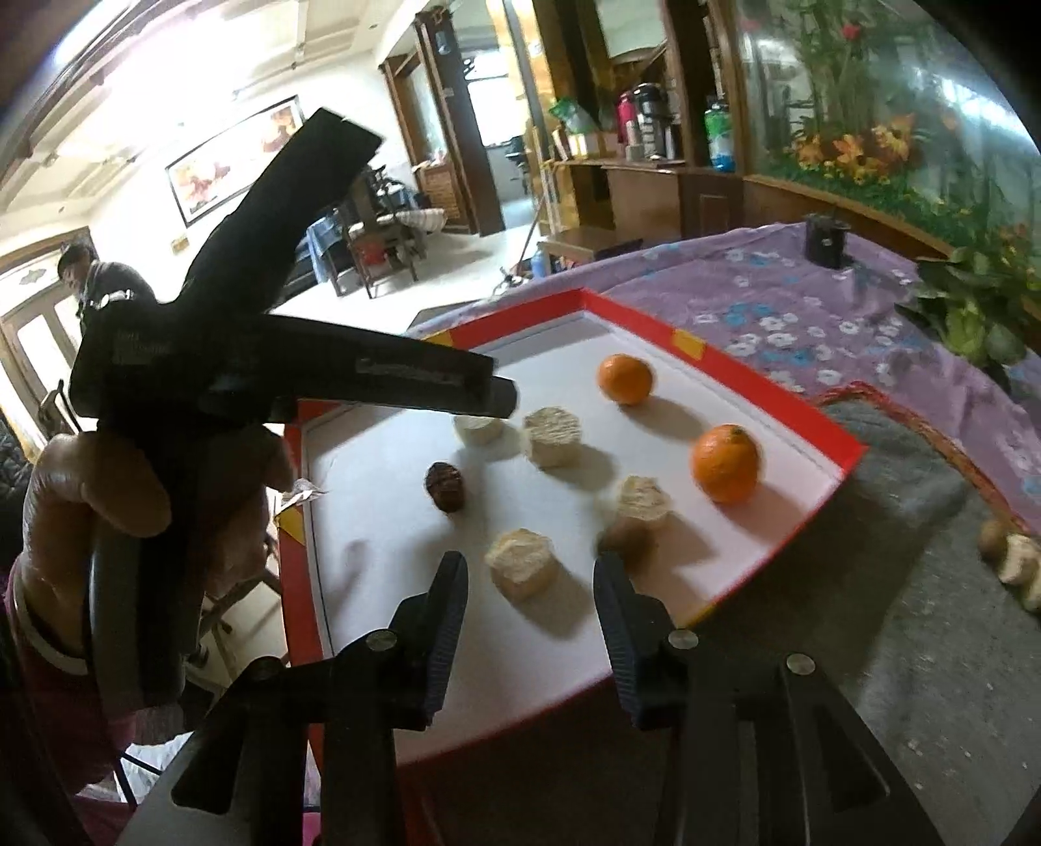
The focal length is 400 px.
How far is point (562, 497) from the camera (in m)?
0.19
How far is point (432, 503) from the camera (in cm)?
18.6
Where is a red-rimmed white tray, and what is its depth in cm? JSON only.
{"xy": [846, 449], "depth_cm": 15.2}
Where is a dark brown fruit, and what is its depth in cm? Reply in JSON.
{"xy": [446, 487], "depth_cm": 18.4}
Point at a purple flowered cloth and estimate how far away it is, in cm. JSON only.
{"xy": [814, 312], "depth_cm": 28.8}
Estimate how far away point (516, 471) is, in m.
0.21
